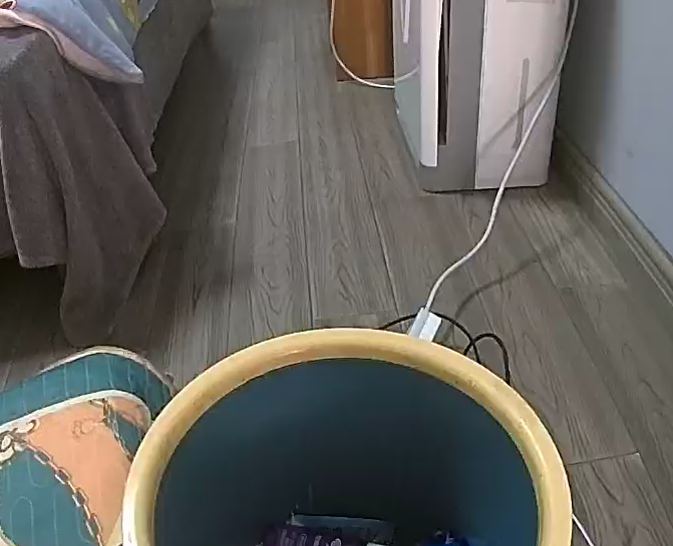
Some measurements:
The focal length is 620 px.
Operator: Estimate the camera's range to point (x=19, y=448).
a: 411 mm
b: 722 mm
Robot: a
Operator: How much farther off is point (x=345, y=150) than point (x=386, y=386)?
a: 842 mm
b: 1212 mm
Robot: a
Operator: Please compare point (x=31, y=534) and point (x=669, y=27) and say which is nearer to the camera.
a: point (x=31, y=534)
b: point (x=669, y=27)
Robot: a
Operator: Depth check: is point (x=215, y=9) in front of point (x=3, y=481) from the camera's point of view?
a: Yes
b: No
Robot: b
Operator: Distance between point (x=669, y=27) and point (x=345, y=150) please
a: 1507 mm
b: 703 mm
c: 3229 mm
d: 328 mm
Robot: b
